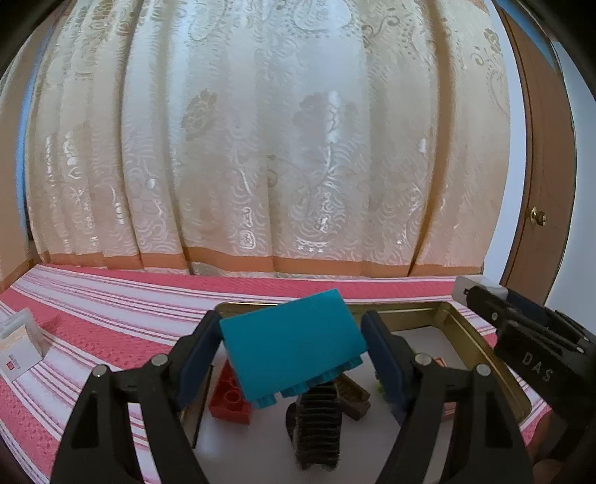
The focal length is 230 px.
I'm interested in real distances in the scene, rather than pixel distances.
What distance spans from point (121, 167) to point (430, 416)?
42.6 cm

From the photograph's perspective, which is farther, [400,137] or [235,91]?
[400,137]

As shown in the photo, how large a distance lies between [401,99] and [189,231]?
423mm

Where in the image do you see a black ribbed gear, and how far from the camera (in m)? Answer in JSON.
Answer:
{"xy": [319, 428], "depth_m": 0.112}

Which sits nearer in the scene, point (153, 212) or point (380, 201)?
point (153, 212)

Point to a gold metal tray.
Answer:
(481,343)

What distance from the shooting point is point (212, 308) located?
29.5cm

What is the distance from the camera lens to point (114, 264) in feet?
1.13

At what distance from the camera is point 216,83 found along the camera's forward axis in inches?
9.67

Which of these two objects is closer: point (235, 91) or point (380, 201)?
point (235, 91)

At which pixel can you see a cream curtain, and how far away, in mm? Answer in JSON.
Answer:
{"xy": [279, 130], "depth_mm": 302}

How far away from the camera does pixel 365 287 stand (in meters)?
0.38

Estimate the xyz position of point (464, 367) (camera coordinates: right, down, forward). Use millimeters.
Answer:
(205, 134, 187)

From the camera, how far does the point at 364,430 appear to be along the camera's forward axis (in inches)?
5.52

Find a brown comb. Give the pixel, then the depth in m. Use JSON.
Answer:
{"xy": [352, 397], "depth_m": 0.160}

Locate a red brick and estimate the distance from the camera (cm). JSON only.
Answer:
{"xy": [229, 397], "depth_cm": 14.9}

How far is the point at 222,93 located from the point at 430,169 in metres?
0.35

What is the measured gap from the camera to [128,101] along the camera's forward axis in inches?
8.52

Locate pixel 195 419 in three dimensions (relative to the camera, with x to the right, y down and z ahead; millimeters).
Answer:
(-74, 126, 128)

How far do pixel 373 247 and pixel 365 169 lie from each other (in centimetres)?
14.4

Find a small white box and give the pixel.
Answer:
[19,346]

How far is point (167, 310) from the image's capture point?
27.4cm

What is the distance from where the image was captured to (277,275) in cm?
39.7
